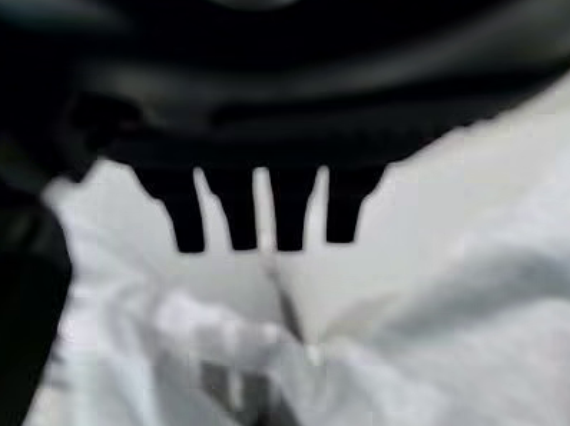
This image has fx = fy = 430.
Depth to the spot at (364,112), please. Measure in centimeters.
~6.5cm
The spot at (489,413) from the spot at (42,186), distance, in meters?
~0.195m
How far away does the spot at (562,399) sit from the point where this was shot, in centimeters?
~17.5cm
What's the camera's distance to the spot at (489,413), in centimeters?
~18.1cm
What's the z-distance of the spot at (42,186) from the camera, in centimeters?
~6.2cm
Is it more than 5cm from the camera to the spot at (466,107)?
Yes
